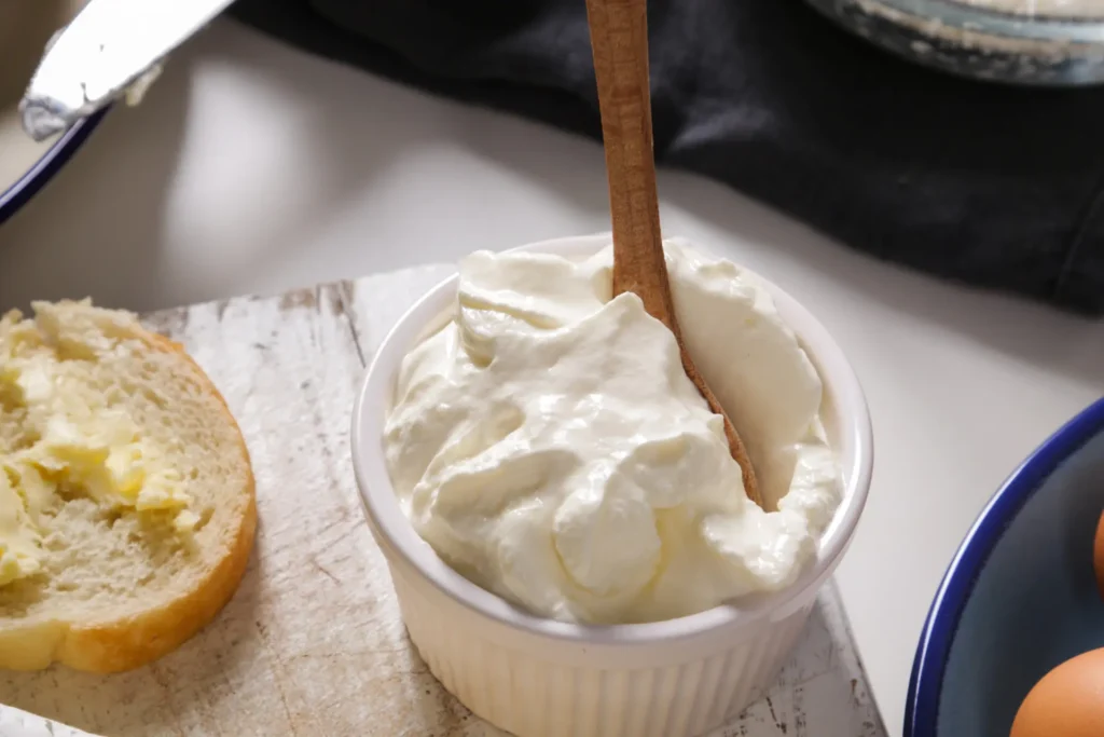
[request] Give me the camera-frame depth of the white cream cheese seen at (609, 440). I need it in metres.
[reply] 0.273 metres
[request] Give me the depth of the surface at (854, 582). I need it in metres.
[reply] 0.350 metres
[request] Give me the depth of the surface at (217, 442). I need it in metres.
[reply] 0.346 metres
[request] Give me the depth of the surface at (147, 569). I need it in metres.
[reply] 0.326 metres
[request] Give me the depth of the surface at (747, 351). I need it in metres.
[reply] 0.296 metres
